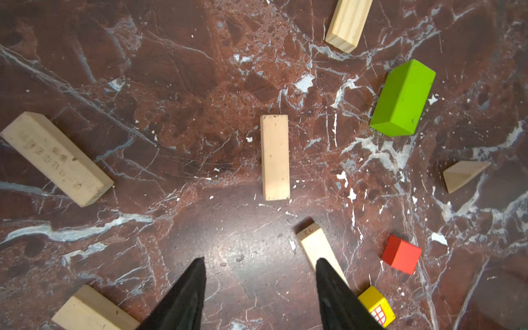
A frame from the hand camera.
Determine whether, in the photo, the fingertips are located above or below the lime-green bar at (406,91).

below

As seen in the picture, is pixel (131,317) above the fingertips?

no

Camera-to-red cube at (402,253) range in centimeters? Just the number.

20.4

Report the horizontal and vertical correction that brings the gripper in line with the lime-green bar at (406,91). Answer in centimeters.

right by 13.9, up by 6.7

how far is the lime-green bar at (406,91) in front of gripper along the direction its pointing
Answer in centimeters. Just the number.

12.4

